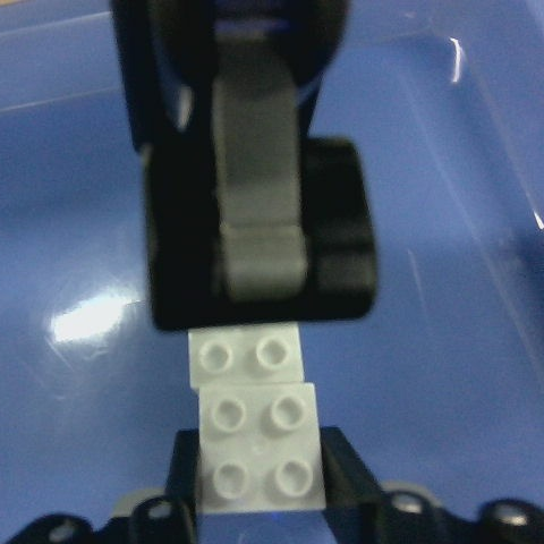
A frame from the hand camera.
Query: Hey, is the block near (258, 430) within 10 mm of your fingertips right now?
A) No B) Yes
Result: A
